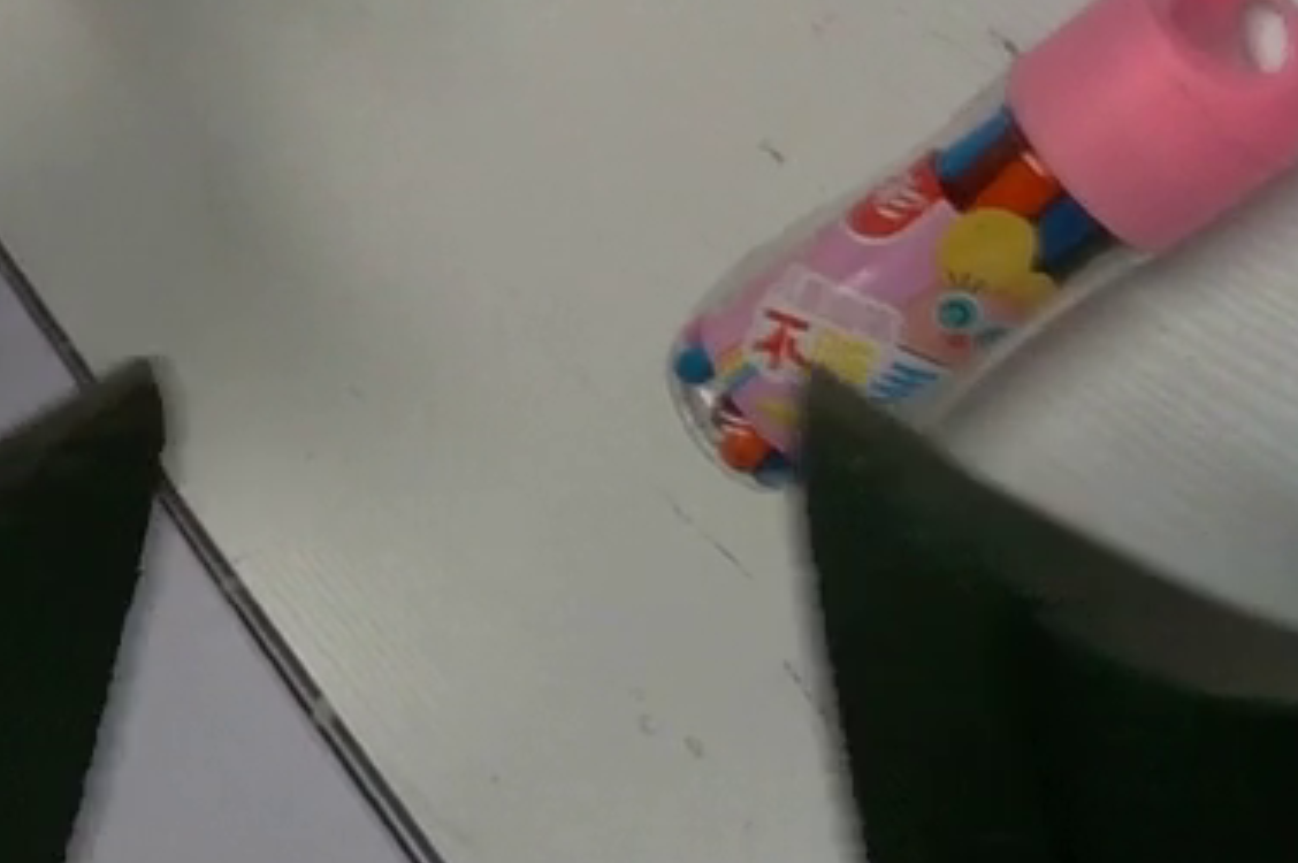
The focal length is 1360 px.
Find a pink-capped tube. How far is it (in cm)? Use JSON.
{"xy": [1168, 98], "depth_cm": 21.7}
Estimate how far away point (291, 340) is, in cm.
46.2
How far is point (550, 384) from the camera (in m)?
0.374
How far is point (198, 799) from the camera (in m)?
0.519
